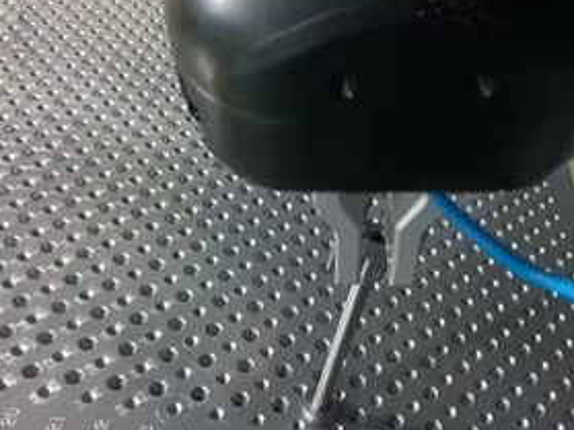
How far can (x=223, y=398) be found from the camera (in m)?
0.308

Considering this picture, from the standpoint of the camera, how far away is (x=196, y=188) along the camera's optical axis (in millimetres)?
422

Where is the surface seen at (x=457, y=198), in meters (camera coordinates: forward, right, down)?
(0.458, 0.127, -0.012)

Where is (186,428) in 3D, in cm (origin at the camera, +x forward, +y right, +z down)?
(29.4, -4.7, 10.1)

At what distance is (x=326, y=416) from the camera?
1.000ft

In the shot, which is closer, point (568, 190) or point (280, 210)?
point (280, 210)

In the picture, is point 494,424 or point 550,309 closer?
point 494,424

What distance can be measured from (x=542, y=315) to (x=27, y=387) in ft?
0.960

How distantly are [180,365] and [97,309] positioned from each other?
0.057 metres

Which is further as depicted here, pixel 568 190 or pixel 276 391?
pixel 568 190

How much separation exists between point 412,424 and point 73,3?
1.562ft

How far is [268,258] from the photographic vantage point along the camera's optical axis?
1.267ft

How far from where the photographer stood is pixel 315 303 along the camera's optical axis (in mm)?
362

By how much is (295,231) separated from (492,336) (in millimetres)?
139

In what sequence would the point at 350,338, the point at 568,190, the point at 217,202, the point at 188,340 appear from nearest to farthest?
the point at 350,338 → the point at 188,340 → the point at 217,202 → the point at 568,190

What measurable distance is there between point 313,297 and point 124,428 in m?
0.128

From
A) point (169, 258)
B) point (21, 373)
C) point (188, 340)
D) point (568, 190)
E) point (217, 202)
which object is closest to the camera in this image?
point (21, 373)

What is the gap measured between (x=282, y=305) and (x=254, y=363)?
0.043 meters

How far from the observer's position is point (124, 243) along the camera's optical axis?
37.6 centimetres

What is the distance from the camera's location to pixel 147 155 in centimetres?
43.9

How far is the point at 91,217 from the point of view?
38.8cm

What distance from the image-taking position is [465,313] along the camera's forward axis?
373mm

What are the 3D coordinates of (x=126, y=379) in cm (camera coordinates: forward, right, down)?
(30.9, -7.8, 8.1)
